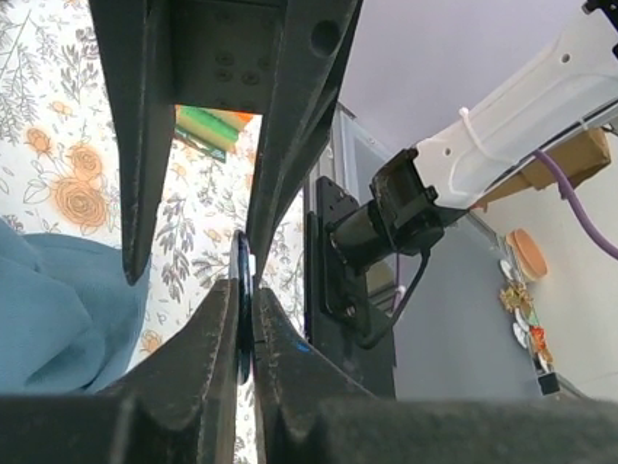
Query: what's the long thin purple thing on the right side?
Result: a cable
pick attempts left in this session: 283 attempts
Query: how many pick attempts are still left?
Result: 283 attempts
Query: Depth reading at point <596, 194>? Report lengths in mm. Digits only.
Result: 2807
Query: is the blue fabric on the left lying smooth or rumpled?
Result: it's rumpled, with folds in it.
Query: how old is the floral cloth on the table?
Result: can't tell its age from the photo.
